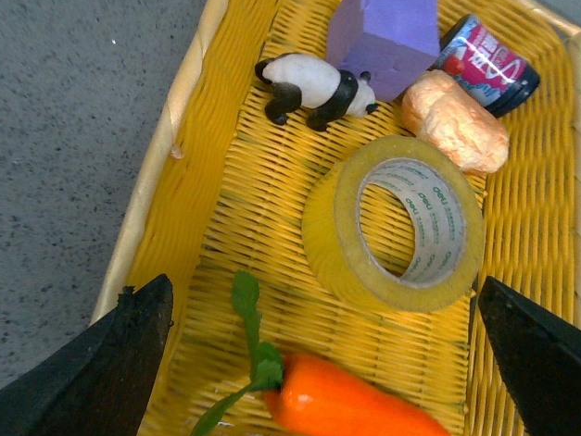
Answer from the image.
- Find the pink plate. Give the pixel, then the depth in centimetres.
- I can't find the pink plate in this picture.
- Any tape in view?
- yes
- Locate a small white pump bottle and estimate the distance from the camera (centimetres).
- I'd need a view that shows the small white pump bottle, and this one doesn't.
